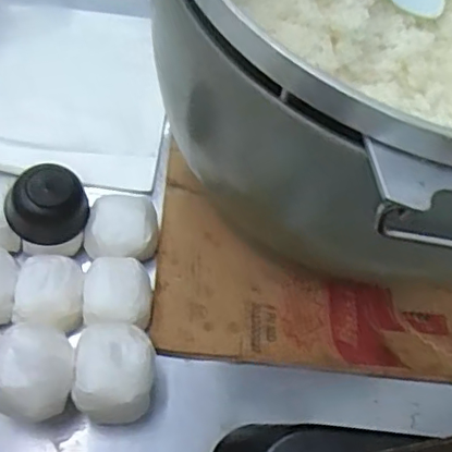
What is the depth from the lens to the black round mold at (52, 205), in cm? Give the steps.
Edges: (4, 205), (89, 205)
True span across the line of sight ≈ 9.4 cm
Span in pixels = 89 − 4 = 85 px
Focal length ≈ 620 px
Distance = focal length × true span ÷ span in pixels = 620 × 9.4 ÷ 85 = 68.6 cm
